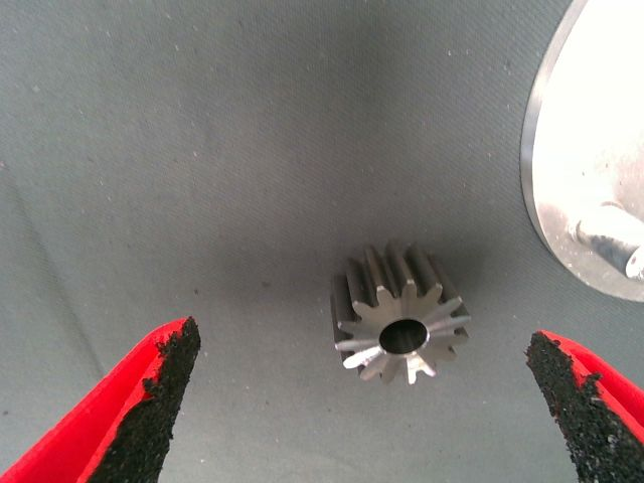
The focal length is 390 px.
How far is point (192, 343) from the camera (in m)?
0.095
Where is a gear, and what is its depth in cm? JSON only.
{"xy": [400, 316], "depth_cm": 11.5}
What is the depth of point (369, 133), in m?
0.114
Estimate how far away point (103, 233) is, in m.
0.124
